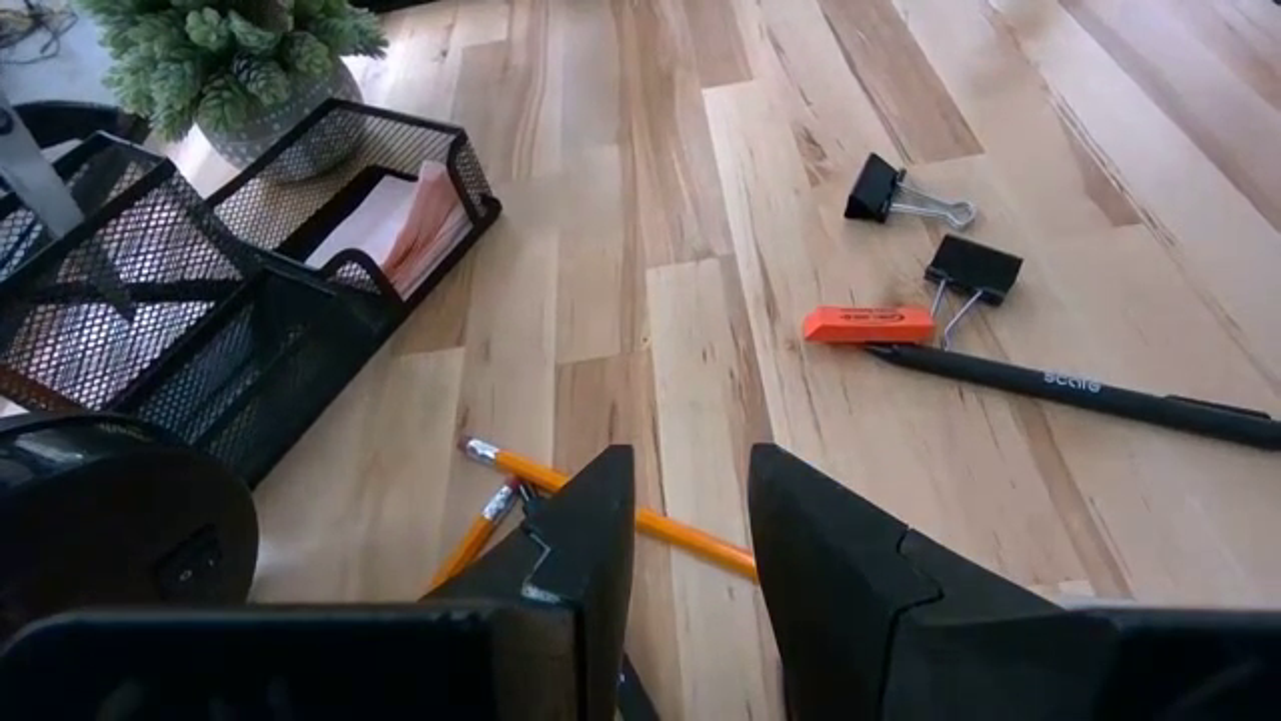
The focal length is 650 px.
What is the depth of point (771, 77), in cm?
38.8
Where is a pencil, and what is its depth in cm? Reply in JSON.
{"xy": [731, 557], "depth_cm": 22.5}
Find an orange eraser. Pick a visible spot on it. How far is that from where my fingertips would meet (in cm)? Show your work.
Where the fingertips would meet: pixel (705, 479), depth ≈ 11.0 cm
Orange eraser: pixel (833, 323), depth ≈ 26.1 cm
Forward = object depth − fingertip depth = 26.1 − 11.0 = 15.1 cm
Right of the fingertips ≈ 6.6 cm
Down from the fingertips ≈ -3.6 cm
Total distance = √(forward² + right² + down²) = √(15.1² + 6.6² + (-3.6)²) = 16.9 cm
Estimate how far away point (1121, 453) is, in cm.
22.8
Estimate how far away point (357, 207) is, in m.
0.368
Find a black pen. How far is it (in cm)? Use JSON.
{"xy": [1221, 421], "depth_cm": 22.2}
